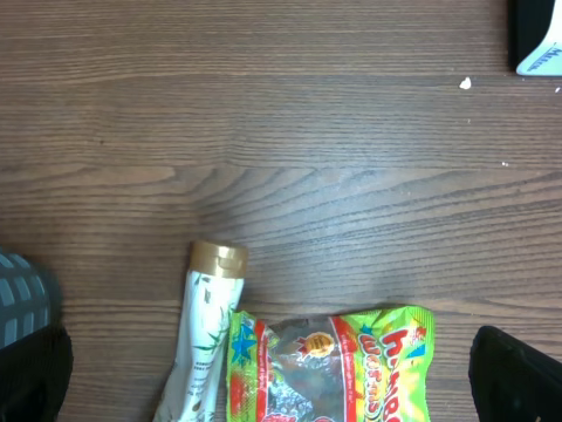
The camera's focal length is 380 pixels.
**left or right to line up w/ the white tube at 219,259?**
left

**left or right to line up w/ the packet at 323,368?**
right

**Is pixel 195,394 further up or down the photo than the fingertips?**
down

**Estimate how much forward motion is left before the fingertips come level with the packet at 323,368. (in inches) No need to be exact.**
6 inches

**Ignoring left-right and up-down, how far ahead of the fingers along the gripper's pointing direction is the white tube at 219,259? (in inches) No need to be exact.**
7 inches

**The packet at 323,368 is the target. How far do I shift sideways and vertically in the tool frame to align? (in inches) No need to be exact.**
right 2 inches; down 7 inches

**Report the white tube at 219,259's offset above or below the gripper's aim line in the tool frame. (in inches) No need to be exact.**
down 4 inches

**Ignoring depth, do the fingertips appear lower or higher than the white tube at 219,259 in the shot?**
lower

